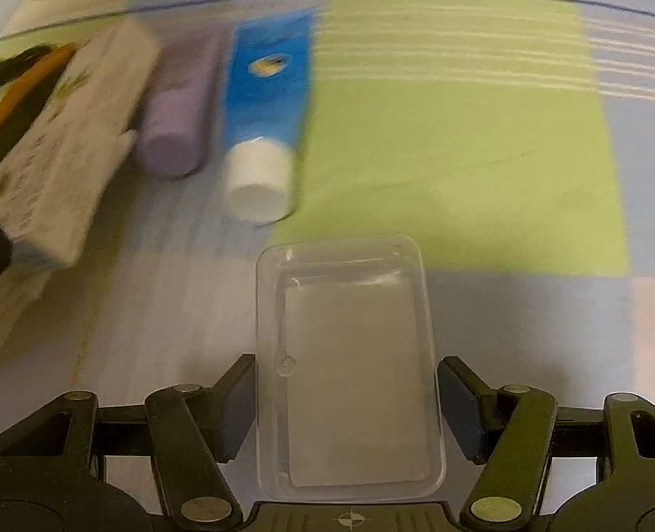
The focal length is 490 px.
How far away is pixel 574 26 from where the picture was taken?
0.744 ft

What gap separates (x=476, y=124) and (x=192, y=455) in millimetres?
190

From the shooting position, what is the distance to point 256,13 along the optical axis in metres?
0.266

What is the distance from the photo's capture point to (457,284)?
184mm

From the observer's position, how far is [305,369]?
0.150 meters

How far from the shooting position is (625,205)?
0.602ft

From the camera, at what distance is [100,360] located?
194mm

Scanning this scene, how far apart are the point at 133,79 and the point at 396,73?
128mm

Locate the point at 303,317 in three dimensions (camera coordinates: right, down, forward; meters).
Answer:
(-0.008, 0.016, 0.156)

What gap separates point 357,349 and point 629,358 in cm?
10.6

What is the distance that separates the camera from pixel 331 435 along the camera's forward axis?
14.2 cm

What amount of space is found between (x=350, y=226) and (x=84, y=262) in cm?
12.7

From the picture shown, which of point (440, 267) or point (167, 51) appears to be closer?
point (440, 267)

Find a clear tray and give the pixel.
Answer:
(349, 380)

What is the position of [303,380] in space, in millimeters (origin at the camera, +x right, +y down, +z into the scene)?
(-7, 35, 149)

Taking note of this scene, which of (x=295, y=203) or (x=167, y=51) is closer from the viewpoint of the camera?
(x=295, y=203)

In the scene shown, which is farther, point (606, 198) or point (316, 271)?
point (606, 198)

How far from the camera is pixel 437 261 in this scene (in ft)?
0.618
